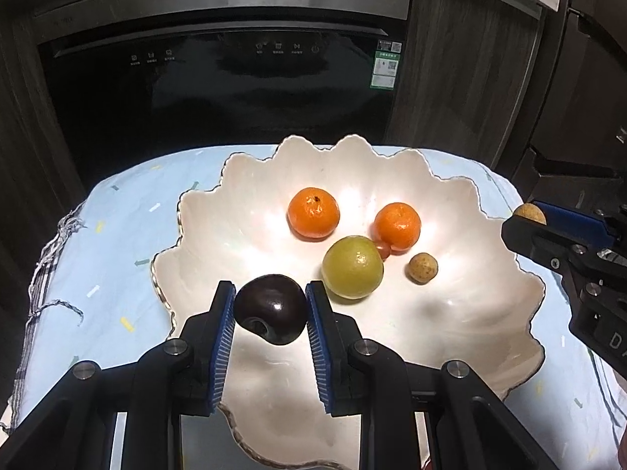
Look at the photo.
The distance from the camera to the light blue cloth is twenty-eight centimetres.
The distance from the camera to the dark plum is ten centimetres.
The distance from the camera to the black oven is forty-three centimetres.
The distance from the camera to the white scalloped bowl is eighteen centimetres.
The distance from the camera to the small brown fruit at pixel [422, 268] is twenty-three centimetres.
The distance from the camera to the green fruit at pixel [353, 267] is twenty-one centimetres.
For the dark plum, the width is three centimetres.
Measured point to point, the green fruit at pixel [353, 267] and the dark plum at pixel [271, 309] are twelve centimetres apart.
